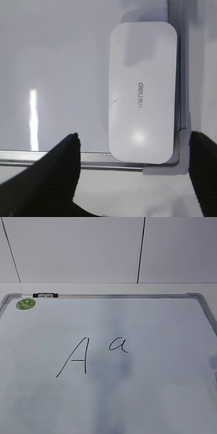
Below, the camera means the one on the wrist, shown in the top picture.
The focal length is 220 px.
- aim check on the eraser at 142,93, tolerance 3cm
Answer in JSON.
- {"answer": true}
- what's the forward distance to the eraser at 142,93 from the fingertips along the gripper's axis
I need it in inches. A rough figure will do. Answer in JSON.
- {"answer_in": 3}
